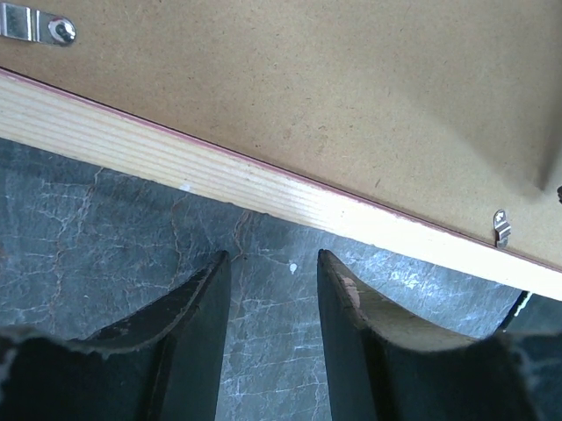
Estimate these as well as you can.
To reach the small metal clip at pixel (x=6, y=19), the hand has to go left.
The forward offset of the brown backing board at pixel (x=393, y=96) from the gripper's fingertips along the tool axis is 1.6 inches.
Relative to the gripper, the brown backing board at pixel (x=393, y=96) is on the right.
The distance between the lens and the small metal clip at pixel (x=6, y=19) is 3.6 inches.
